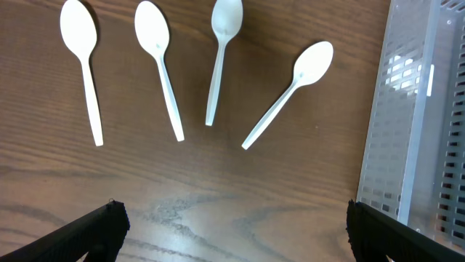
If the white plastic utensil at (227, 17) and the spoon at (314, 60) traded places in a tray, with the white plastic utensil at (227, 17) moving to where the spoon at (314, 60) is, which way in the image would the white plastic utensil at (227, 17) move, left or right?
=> right
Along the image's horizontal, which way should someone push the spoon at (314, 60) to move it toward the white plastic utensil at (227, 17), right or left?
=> left
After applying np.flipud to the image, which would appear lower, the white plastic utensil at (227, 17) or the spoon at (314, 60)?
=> the white plastic utensil
